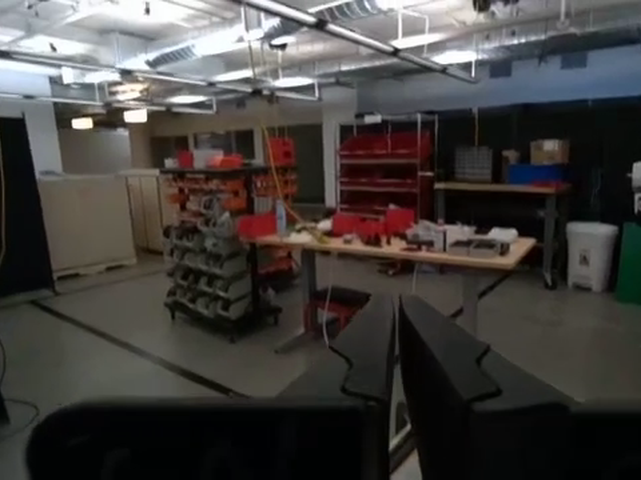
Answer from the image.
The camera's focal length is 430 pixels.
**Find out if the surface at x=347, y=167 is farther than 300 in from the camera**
no

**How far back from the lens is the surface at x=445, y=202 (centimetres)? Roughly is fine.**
The camera is 512 cm from the surface at x=445, y=202.

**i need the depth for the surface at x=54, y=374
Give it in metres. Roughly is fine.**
Somewhere near 3.04 m.

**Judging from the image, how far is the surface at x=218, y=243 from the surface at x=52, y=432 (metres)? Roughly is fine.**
~3.42 m

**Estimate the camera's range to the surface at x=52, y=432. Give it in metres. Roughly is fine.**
Approximately 0.04 m.

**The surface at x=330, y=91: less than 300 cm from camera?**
no

